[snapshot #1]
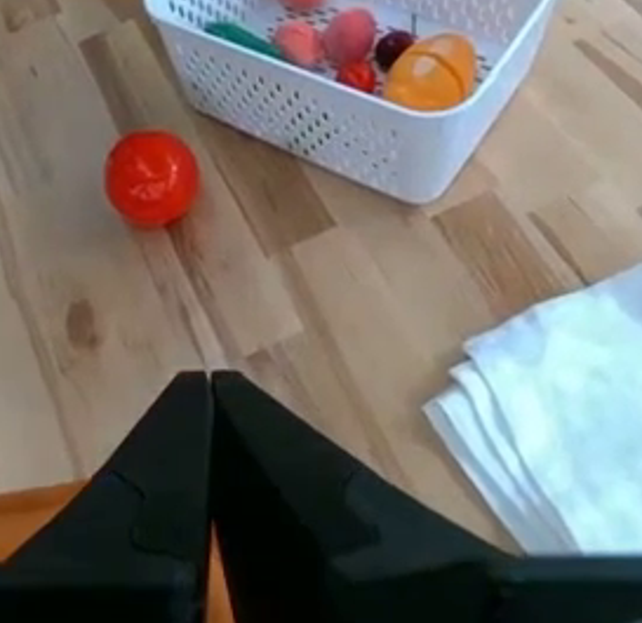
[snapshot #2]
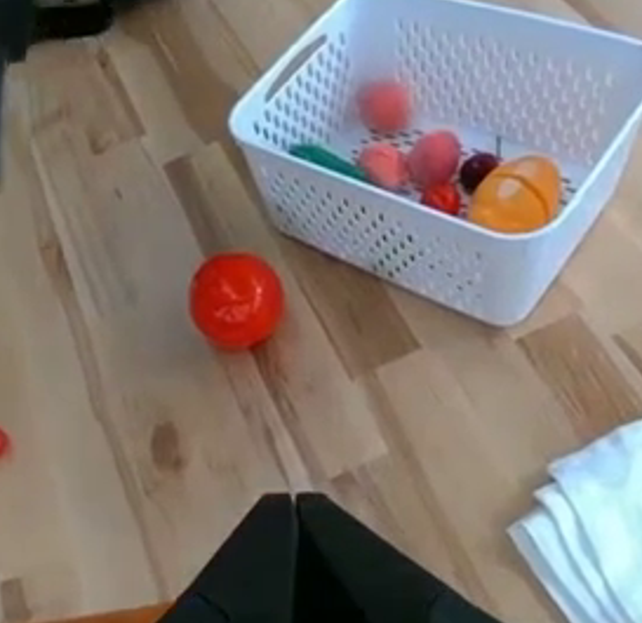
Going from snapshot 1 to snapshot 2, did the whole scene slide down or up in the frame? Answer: down
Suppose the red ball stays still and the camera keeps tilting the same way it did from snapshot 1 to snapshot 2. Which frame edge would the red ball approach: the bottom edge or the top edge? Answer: the bottom edge
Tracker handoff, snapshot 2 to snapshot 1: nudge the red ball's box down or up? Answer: up
